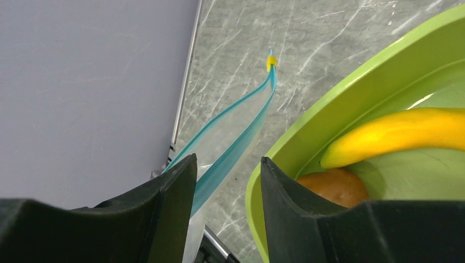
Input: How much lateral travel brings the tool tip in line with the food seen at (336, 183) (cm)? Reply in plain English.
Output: With respect to the gripper tips, the lateral displacement of the food seen at (336, 183) is 10.0 centimetres right.
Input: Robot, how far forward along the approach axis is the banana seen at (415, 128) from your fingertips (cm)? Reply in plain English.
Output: To be level with the banana seen at (415, 128), the gripper must still advance 4.0 centimetres.
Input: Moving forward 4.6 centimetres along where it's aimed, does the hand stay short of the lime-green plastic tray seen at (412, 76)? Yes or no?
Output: yes
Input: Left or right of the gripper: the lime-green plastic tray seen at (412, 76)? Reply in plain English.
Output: Aligning the TCP with the lime-green plastic tray seen at (412, 76) requires a shift to the right.
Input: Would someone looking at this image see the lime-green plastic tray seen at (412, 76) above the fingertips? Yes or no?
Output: Yes.
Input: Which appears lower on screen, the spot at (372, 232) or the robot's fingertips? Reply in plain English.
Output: In the picture, the spot at (372, 232) appears lower than the robot's fingertips.
